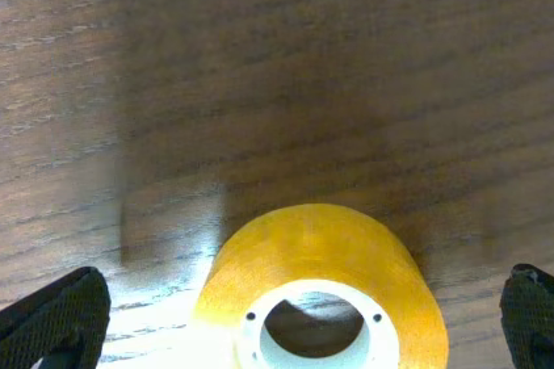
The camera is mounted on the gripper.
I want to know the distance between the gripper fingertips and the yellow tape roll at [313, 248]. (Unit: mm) Around 16 mm.
